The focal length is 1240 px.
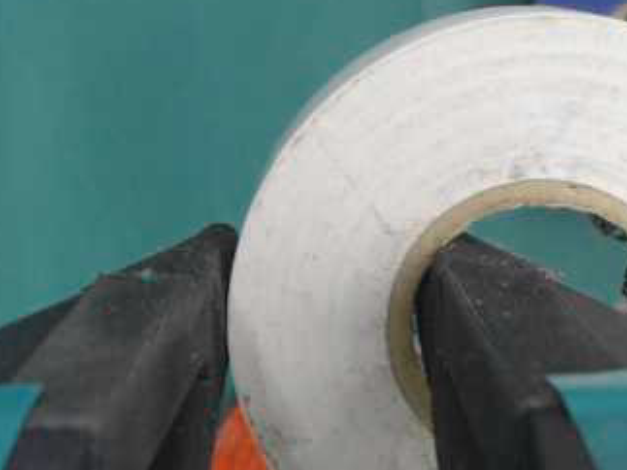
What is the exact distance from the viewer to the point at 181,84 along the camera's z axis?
352 millimetres

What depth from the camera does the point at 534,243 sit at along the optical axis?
35.8cm

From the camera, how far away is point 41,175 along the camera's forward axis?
354 millimetres

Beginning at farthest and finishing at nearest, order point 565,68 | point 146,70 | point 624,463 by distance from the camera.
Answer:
point 146,70, point 565,68, point 624,463

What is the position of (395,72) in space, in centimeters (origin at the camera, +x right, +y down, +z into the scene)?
(0.9, -1.8, 13.6)

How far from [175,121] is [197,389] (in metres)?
0.224

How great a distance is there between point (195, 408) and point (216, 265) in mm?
18

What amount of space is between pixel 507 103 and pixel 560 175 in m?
0.010

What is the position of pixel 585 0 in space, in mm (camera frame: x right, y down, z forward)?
(74, -64, 334)

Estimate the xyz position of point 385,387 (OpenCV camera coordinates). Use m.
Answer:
(0.009, 0.018, 0.148)

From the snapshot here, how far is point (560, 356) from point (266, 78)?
0.853ft

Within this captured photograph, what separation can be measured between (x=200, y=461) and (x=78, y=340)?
34 millimetres

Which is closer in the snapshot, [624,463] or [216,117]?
[624,463]

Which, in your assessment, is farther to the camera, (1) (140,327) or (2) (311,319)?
(2) (311,319)

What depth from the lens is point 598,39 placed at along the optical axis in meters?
0.133

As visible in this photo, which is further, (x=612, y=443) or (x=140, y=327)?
(x=140, y=327)

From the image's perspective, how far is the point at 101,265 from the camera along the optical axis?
35.7 centimetres

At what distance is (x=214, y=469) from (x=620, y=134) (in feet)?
0.753

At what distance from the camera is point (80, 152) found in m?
0.354

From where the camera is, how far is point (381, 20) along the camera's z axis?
351 mm

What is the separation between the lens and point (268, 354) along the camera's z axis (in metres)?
0.147

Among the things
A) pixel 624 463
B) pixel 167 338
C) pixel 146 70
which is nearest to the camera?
pixel 624 463

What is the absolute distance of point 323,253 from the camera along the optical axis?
0.143 meters
